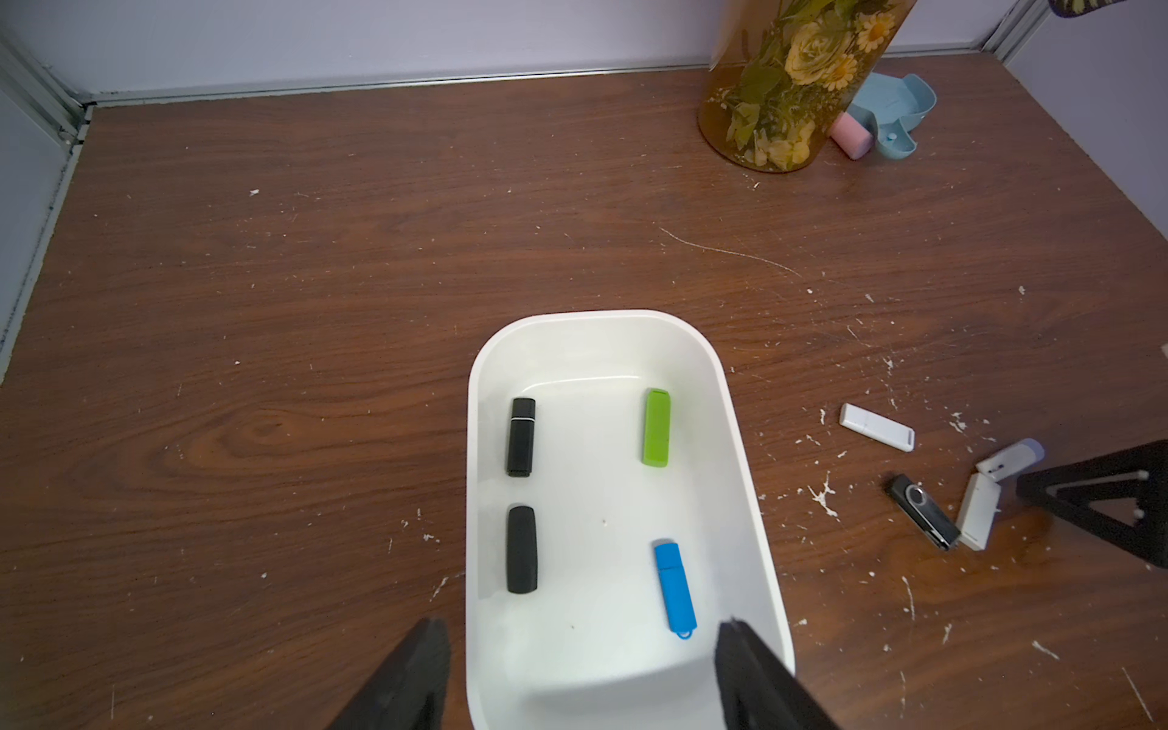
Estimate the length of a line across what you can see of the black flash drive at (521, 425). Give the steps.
Actual span: about 5.5 cm
Edge pixels: (518, 476), (523, 398)
Apparent span = sqrt((523 - 518)^2 + (476 - 398)^2) = 78 px
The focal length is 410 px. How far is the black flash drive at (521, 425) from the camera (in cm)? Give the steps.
Depth = focal length * actual span / apparent span = 410 * 5.5 / 78 = 28.9 cm
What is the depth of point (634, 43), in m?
0.493
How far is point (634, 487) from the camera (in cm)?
30.3
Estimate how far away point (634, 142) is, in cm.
45.4
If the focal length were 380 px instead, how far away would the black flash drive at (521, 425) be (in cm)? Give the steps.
Depth = focal length * actual span / apparent span = 380 * 5.5 / 78 = 26.8 cm
